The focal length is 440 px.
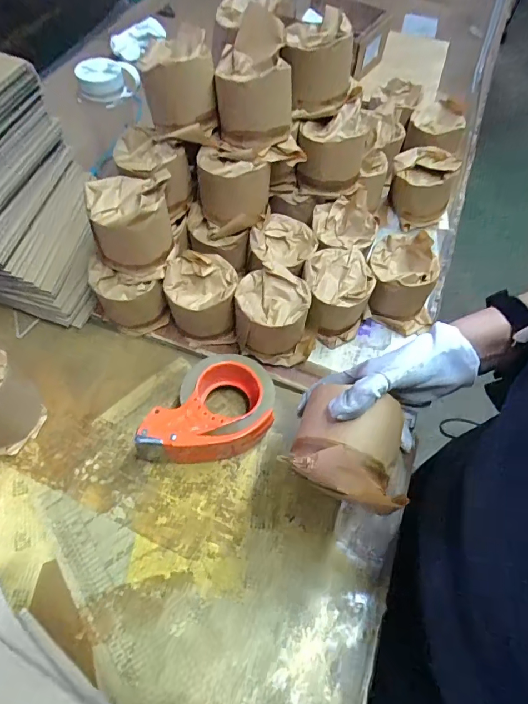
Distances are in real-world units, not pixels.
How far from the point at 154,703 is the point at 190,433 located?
254 millimetres

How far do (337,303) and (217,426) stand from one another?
22.1 cm

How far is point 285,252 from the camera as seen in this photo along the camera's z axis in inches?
25.00

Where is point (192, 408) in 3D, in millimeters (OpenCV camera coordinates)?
(-83, 65, 507)

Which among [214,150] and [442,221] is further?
[442,221]

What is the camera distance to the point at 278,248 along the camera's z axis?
630mm

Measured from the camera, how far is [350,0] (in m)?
1.06

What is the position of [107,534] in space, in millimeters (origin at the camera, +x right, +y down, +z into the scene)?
(-174, 204, 493)

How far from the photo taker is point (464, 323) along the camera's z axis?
41.2 centimetres

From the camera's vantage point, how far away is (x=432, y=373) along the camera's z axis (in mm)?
401

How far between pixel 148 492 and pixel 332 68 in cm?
64.2

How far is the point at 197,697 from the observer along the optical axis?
424 millimetres

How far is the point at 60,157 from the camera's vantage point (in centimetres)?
62.6

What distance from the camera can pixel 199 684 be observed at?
1.406ft

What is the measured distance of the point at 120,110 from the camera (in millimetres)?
664

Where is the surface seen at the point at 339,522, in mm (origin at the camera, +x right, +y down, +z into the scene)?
(87, 195, 505)

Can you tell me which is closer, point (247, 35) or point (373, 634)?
point (373, 634)

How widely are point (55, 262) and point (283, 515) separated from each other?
1.440 feet

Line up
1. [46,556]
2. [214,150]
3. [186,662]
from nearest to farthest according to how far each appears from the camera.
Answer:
[186,662], [46,556], [214,150]

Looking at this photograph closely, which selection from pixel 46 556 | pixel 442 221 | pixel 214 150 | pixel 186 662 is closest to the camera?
pixel 186 662

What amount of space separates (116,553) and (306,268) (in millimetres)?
413

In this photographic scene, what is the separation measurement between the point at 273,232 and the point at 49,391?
0.37 metres

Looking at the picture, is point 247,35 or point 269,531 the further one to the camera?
point 247,35
